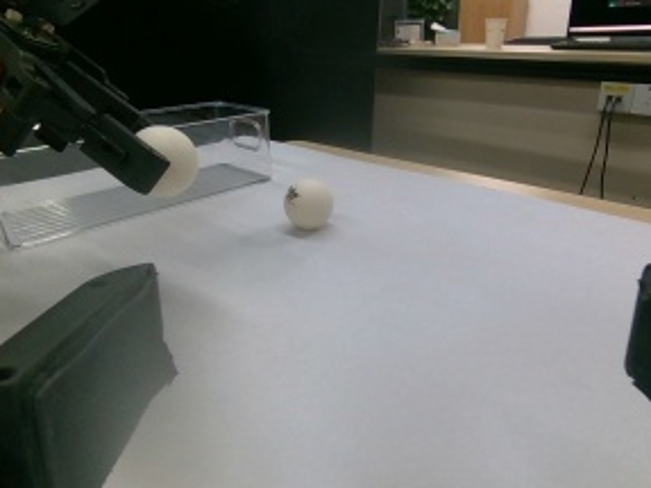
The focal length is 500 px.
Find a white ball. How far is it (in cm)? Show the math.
Pixel: (307, 196)
Edge pixels: (284, 204), (332, 204)
Apparent span = 332 − 284 = 48 px
True span ≈ 3.7 cm
Depth = focal length × true span / apparent span = 500 × 3.7 / 48 = 38.5 cm
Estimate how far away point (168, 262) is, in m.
0.348
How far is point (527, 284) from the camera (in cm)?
31.0
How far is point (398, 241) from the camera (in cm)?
37.6
